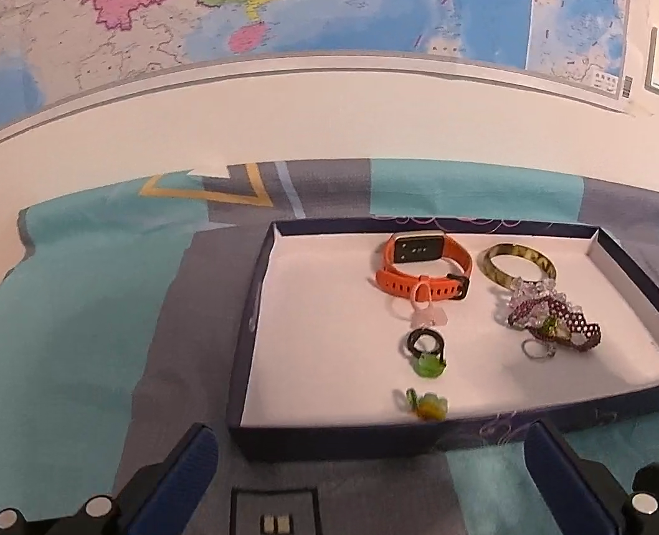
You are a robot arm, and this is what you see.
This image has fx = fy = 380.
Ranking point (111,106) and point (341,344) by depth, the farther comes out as point (111,106).
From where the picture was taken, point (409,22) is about 0.31 m away.
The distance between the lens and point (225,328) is 0.24 m.
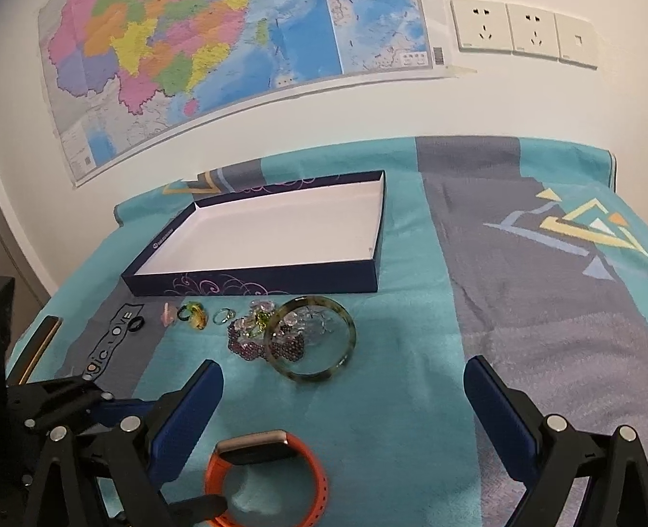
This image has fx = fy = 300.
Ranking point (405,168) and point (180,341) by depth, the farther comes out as point (405,168).
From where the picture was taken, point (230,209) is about 0.43 m away.
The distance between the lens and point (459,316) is 0.19 m.
